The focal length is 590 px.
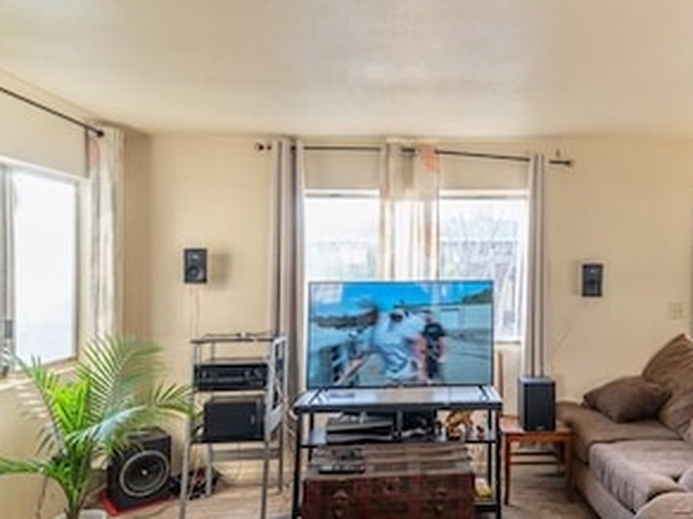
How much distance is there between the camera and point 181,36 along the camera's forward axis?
2652mm

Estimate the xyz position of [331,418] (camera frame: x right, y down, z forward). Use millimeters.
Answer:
(-56, 1042, 3898)

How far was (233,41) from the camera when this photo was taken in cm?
265

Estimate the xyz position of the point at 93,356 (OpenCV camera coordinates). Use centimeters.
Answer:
(-119, 49, 321)

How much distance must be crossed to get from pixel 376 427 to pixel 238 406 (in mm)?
831

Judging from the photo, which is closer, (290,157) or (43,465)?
(43,465)

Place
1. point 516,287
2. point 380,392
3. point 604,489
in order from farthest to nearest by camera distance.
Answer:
point 516,287 > point 380,392 > point 604,489

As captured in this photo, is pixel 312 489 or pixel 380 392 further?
pixel 380 392

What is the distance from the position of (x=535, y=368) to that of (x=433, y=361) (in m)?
0.89

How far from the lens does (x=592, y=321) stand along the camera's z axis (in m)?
4.12

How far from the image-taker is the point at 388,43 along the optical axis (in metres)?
2.53

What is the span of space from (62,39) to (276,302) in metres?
2.08

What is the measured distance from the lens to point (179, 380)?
15.1ft

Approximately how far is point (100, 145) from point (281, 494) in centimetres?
253

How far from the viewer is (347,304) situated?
3775 mm

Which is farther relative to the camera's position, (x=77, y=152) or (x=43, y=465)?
(x=77, y=152)

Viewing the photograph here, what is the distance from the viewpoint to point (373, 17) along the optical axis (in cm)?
228

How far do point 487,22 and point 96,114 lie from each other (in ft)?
9.20

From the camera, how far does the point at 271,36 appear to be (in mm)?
2558

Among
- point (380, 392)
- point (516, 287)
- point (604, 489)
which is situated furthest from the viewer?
point (516, 287)

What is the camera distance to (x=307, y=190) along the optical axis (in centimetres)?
448

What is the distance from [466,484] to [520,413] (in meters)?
0.87

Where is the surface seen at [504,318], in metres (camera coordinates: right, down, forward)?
(1.21, 0.45, 4.26)
